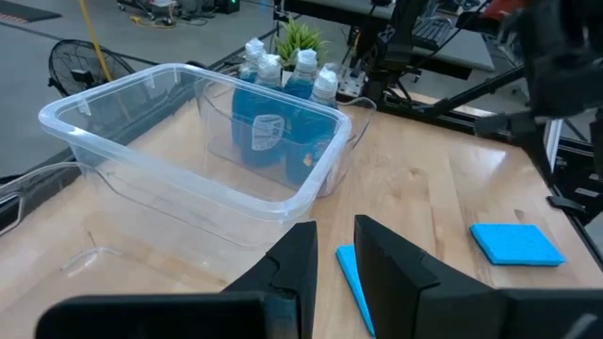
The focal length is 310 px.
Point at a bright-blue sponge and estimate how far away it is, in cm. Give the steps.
Pixel: (513, 244)
Opposite edges: (477, 243), (553, 245)
Apparent size = √((553 − 477)² + (245 − 243)²) = 76 px
Physical size ≈ 11.0 cm
Depth = focal length × physical size ÷ apparent size = 310 × 11.0 ÷ 76 = 44.9 cm
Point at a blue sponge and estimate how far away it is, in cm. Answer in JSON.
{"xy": [346, 255], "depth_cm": 36.1}
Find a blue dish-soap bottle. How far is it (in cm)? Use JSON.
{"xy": [262, 131], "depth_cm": 42.7}
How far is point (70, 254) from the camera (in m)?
0.322
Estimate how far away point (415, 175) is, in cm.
53.8
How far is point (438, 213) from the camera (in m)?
0.467
